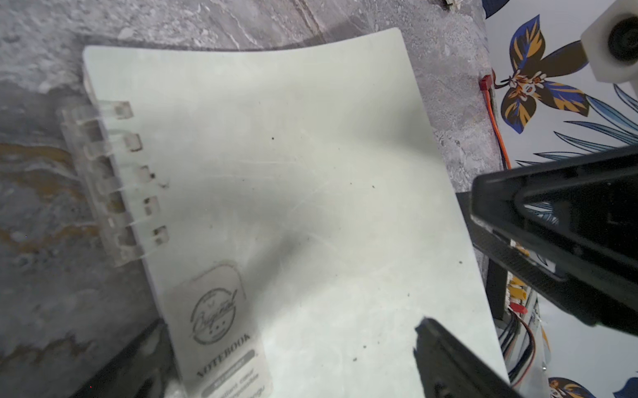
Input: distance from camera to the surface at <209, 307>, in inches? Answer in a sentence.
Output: The z-distance from the camera to the surface at <209, 307> is 4in.
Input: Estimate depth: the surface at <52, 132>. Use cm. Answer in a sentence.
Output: From where the picture was taken, the surface at <52, 132> is about 7cm away.
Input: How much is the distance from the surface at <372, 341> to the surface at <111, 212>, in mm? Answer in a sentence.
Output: As the crow flies, the surface at <372, 341> to the surface at <111, 212> is 137mm.
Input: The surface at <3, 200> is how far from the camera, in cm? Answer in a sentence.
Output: The surface at <3, 200> is at a depth of 7cm.
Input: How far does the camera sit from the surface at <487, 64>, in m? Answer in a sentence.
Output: Relative to the camera, the surface at <487, 64> sits at a depth of 0.34m.
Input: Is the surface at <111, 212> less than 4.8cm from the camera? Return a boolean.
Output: False
